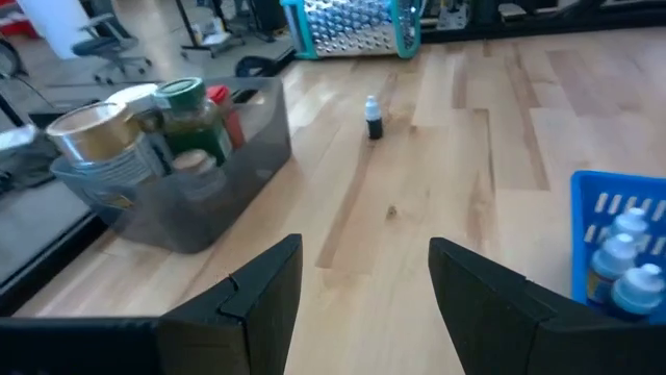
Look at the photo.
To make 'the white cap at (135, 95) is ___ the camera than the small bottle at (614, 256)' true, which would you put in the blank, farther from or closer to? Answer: farther from
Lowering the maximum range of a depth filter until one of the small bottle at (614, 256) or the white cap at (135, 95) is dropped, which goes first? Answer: the white cap
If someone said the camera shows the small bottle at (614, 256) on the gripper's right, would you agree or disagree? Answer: agree
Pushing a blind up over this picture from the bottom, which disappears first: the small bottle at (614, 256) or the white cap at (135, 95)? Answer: the small bottle
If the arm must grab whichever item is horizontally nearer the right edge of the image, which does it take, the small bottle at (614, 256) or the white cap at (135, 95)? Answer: the small bottle
